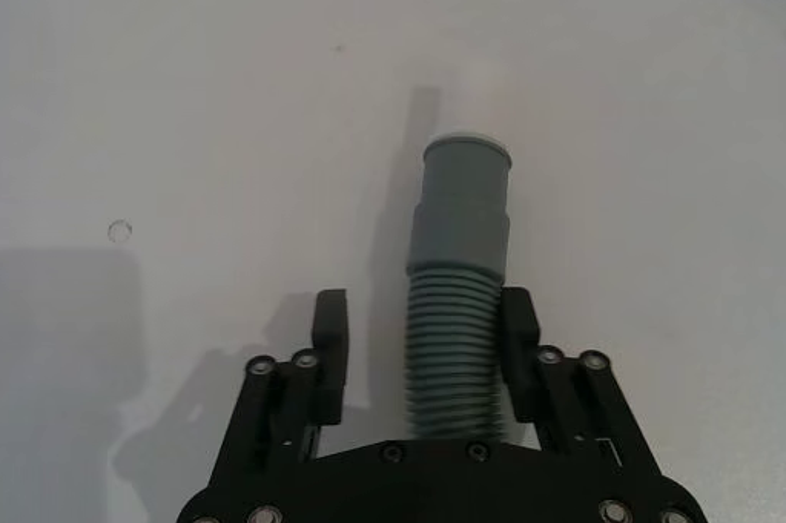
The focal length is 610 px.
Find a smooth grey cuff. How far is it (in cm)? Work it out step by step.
Location: (464, 189)
Edges: (419, 199), (505, 210)
Apparent size = √((505 − 419)² + (210 − 199)²) = 87 px
Real size ≈ 2.4 cm
Distance = focal length × real size ÷ apparent size = 610 × 2.4 ÷ 87 = 16.8 cm
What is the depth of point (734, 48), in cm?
20.5
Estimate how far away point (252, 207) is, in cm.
17.5
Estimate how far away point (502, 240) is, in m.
0.166
